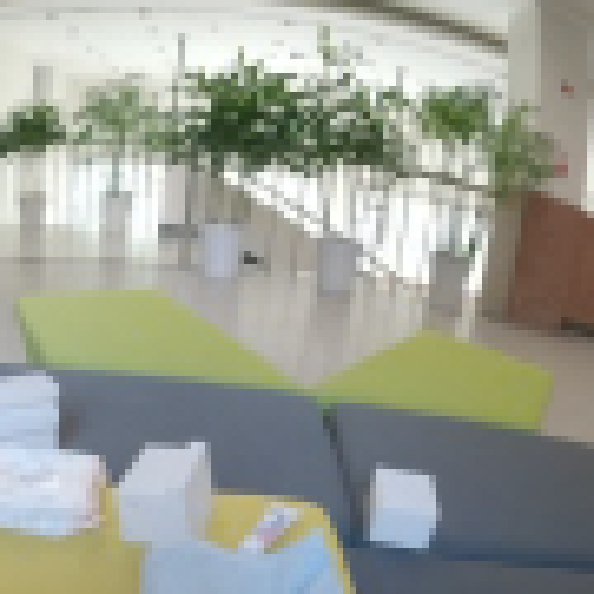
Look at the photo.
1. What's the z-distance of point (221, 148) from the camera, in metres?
4.20 metres
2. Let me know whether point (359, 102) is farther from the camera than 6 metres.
Nope
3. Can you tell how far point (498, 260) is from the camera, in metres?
4.83 metres
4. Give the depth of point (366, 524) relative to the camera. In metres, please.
0.70 metres
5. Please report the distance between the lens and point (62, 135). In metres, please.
6.08 metres
